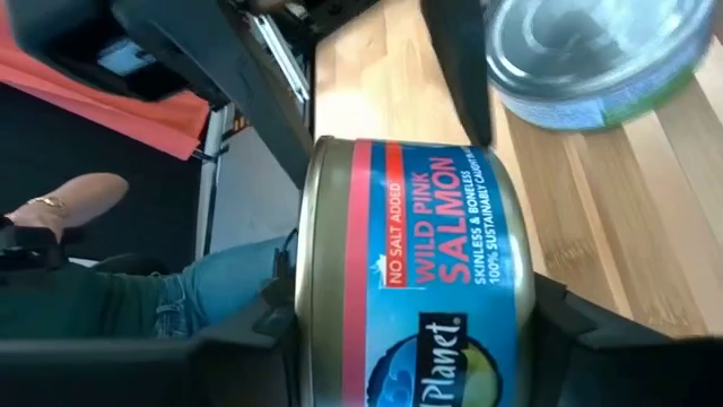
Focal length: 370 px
Camera-to-point at x=228, y=147 range? In mm, please.
I'd estimate 2463 millimeters.

Depth estimate for the point at x=408, y=18, please. In mm, please.
Close to 514 millimeters.

how far away is the point at x=678, y=299 from the camera in this shot
In mm, please.
Roughly 129 millimeters.

